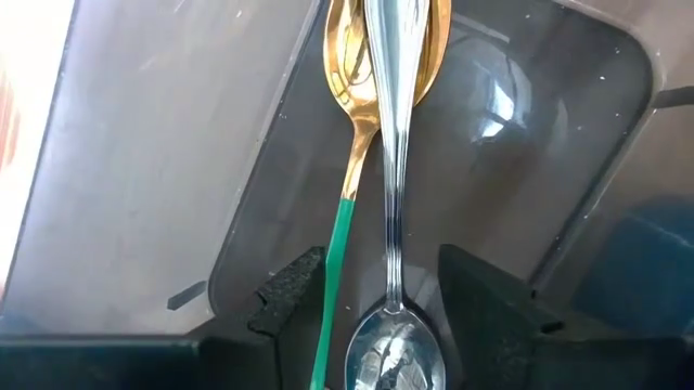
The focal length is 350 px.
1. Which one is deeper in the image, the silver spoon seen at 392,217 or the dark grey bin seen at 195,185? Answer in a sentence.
Seen from the camera, of the dark grey bin seen at 195,185 and the silver spoon seen at 392,217 the further one is the dark grey bin.
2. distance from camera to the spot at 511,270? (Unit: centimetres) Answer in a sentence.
From where the picture was taken, the spot at 511,270 is about 13.8 centimetres away.
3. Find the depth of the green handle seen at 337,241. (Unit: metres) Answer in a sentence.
Along the camera's viewing axis, the green handle seen at 337,241 is 0.145 metres out.
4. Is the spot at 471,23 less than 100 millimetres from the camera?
no
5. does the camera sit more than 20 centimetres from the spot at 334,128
no
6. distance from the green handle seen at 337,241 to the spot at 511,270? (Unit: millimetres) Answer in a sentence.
A straight line from the green handle seen at 337,241 to the spot at 511,270 would be 70 millimetres long.
